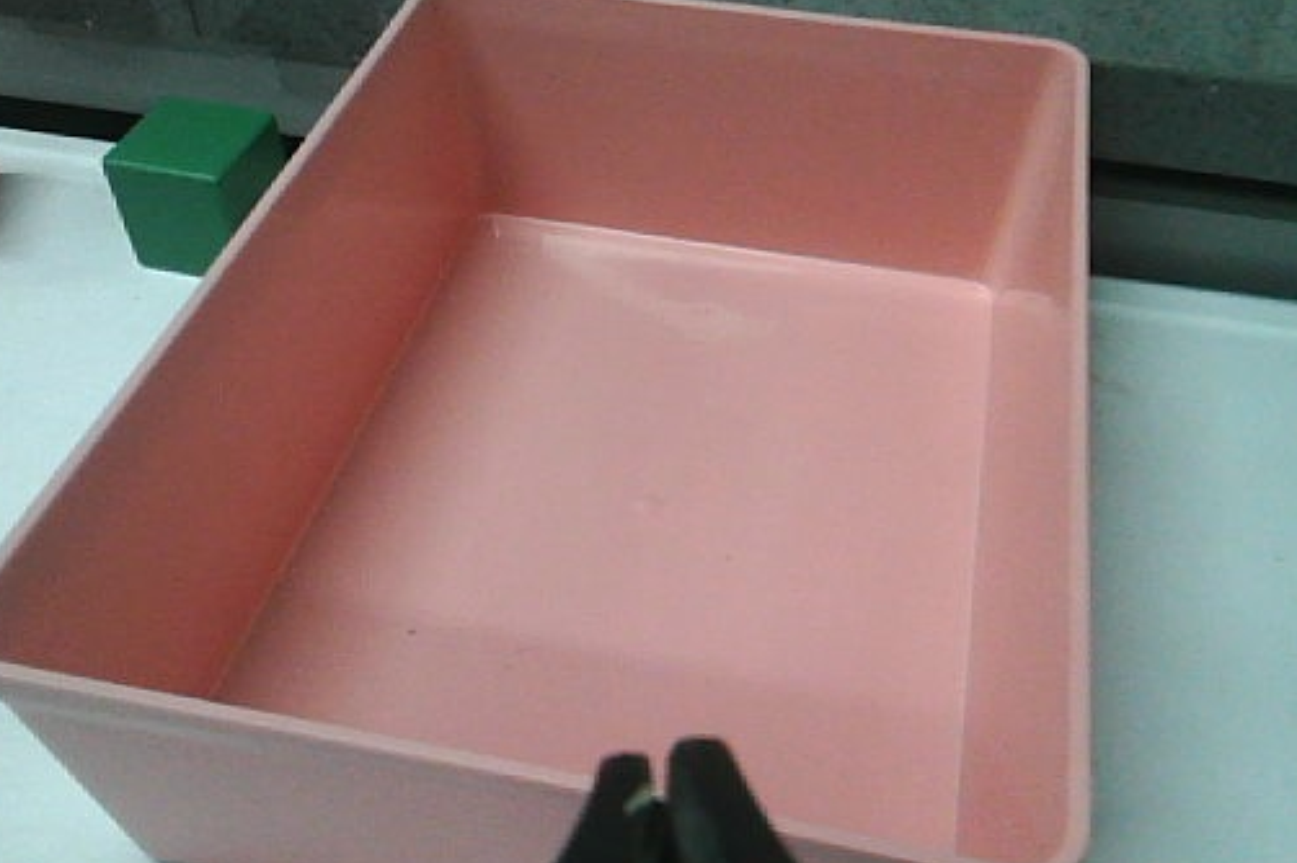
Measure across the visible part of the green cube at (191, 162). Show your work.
Physical size ≈ 6.7 cm
Edge pixels: (133, 243), (234, 106)
Size in pixels = √((234 - 133)² + (243 - 106)²) = 170 px
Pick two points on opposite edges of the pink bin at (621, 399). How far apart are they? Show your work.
Physical size ≈ 23.7 cm
Edge pixels: (102, 420), (1083, 533)
Size in pixels = √((1083 - 102)² + (533 - 420)²) = 987 px
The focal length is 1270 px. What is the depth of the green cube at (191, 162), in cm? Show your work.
Distance from the camera = focal length · physical size / size in pixels = 1270 · 6.7 / 170 = 50.1 cm
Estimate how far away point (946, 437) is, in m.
0.455
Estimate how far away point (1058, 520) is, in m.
0.315
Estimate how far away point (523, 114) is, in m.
0.500
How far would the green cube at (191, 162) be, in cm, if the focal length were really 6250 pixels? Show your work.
Distance from the camera = focal length · physical size / size in pixels = 6250 · 6.7 / 170 = 246.3 cm
